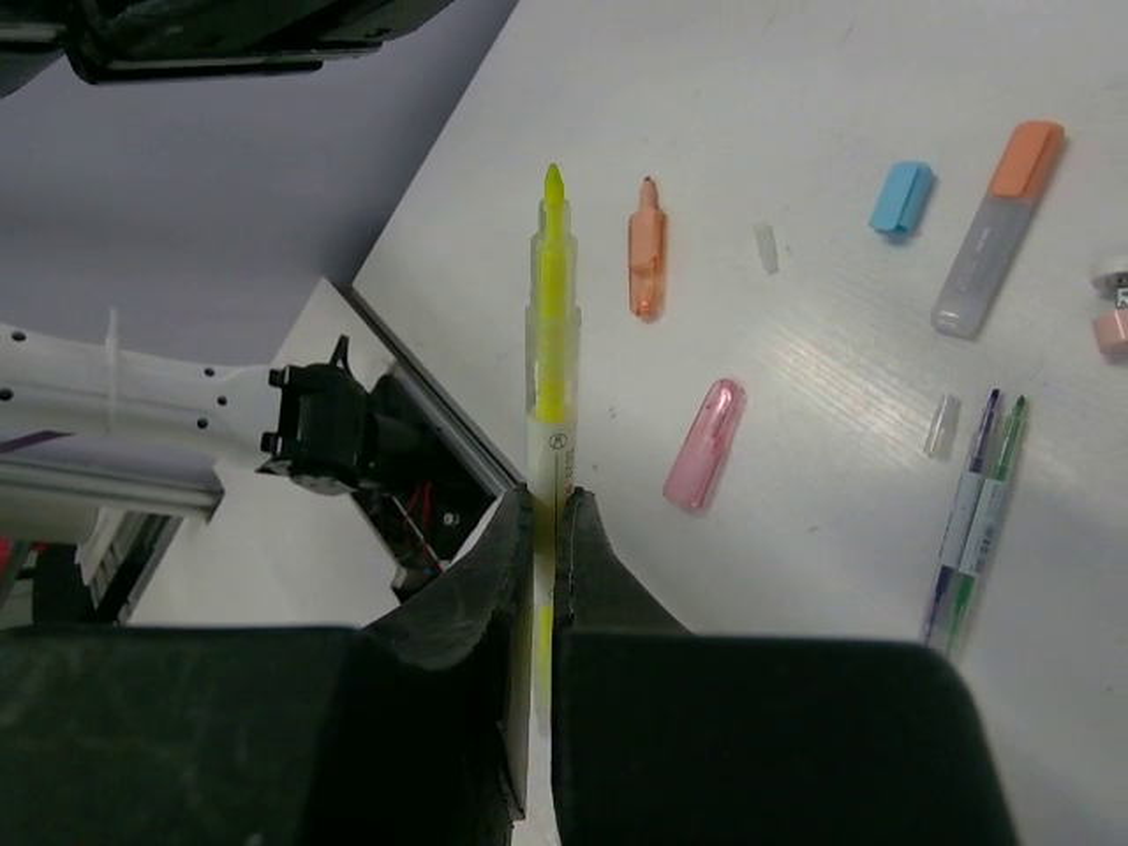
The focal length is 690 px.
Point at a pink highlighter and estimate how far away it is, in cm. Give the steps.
Location: (695, 471)
Edge pixels: (681, 506), (732, 380)
Size in pixels = √((732 - 681)² + (506 - 380)²) = 136 px
Actual size ≈ 8.5 cm
Depth = focal length · actual size / size in pixels = 690 · 8.5 / 136 = 43.1 cm
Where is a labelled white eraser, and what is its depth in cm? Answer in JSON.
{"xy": [765, 238], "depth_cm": 45.2}
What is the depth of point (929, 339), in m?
0.375
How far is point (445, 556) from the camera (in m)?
0.555
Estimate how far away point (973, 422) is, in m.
0.353
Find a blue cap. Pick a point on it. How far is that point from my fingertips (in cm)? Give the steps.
Where the fingertips would meet: pixel (552, 507), depth ≈ 14.9 cm
Blue cap: pixel (899, 210), depth ≈ 38.7 cm
Ahead = object depth - fingertip depth = 38.7 - 14.9 = 23.8 cm
Right of the fingertips ≈ 18.6 cm
Down from the fingertips ≈ -13.6 cm
Distance = √(ahead² + right² + down²) = √(23.8² + 18.6² + (-13.6)²) = 33.1 cm
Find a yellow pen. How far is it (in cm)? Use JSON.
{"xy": [550, 316], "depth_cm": 12.0}
